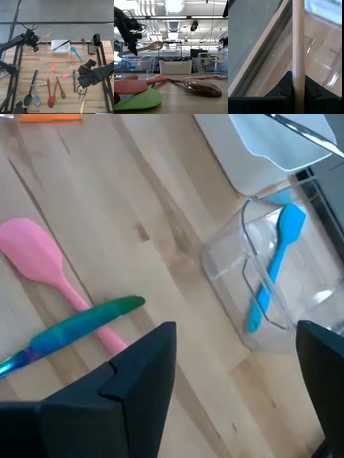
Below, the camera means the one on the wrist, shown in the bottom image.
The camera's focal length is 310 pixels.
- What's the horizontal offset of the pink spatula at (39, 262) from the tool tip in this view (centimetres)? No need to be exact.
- 17 cm to the left
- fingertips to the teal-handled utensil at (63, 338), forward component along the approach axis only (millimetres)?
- 138 mm
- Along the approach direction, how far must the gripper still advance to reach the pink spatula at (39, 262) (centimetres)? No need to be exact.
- 17 cm
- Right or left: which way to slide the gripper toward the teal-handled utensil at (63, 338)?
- left
